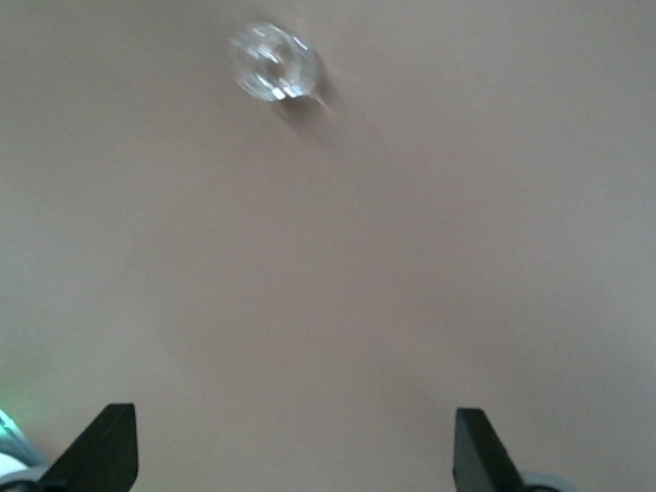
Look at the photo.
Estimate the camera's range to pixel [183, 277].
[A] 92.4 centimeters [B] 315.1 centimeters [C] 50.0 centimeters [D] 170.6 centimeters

C

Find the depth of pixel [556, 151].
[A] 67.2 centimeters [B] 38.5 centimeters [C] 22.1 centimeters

B

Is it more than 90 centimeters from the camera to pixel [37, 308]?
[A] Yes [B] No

B

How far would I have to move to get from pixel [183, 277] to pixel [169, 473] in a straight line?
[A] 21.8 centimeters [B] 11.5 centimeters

A

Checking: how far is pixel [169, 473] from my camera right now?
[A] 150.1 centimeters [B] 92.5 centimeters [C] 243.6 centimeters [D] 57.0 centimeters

D

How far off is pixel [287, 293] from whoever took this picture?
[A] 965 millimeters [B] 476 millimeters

B

